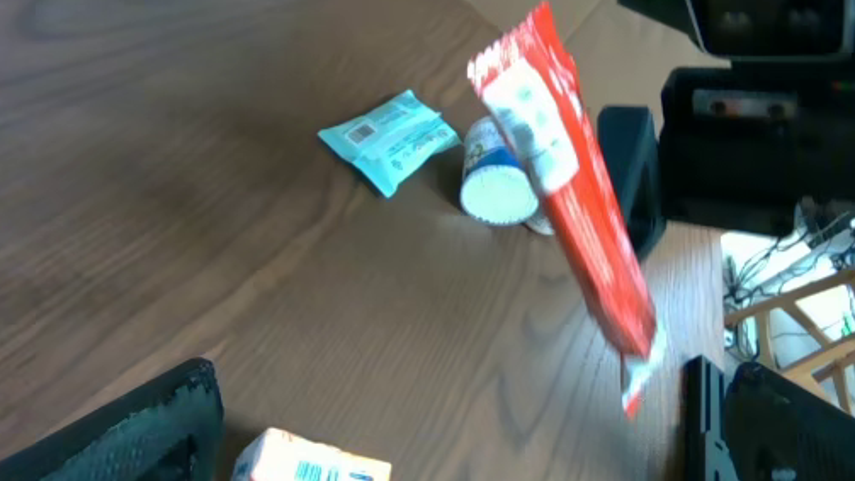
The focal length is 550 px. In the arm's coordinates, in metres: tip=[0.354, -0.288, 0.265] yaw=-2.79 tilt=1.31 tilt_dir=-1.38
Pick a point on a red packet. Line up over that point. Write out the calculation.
Red packet: pixel (522, 73)
Going straight down, the gripper lands: below the image
Offset right in the image ≈ 0.000 m
Offset up in the image ≈ 0.075 m
Image right, in the arm's axes = (cos(yaw), sin(yaw)) = (cos(-2.79), sin(-2.79)) = (-0.939, -0.344)
Image up, in the arm's axes = (-sin(yaw), cos(yaw)) = (0.344, -0.939)
Move = offset right * image right + offset up * image up = 0.000 * (-0.939, -0.344) + 0.075 * (0.344, -0.939) = (0.026, -0.070) m
New position = tip + move = (0.354, -0.288) + (0.026, -0.070) = (0.380, -0.358) m
Distance to move = sqrt(0.026^2 + (-0.070)^2) = 0.075 m
Lined up already (within 0.02 m)? 0.075 >= 0.02, so no
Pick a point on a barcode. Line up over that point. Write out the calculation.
Barcode: pixel (362, 130)
Going straight down, the gripper lands: below the image
Offset right in the image ≈ 0.030 m
Offset up in the image ≈ 0.366 m
Image right, in the arm's axes = (cos(yaw), sin(yaw)) = (cos(-2.79), sin(-2.79)) = (-0.939, -0.344)
Image up, in the arm's axes = (-sin(yaw), cos(yaw)) = (0.344, -0.939)
Move = offset right * image right + offset up * image up = 0.030 * (-0.939, -0.344) + 0.366 * (0.344, -0.939) = (0.098, -0.354) m
New position = tip + move = (0.354, -0.288) + (0.098, -0.354) = (0.452, -0.642) m
Distance to move = sqrt(0.098^2 + (-0.354)^2) = 0.367 m
Lined up already (within 0.02 m)? 0.367 >= 0.02, so no
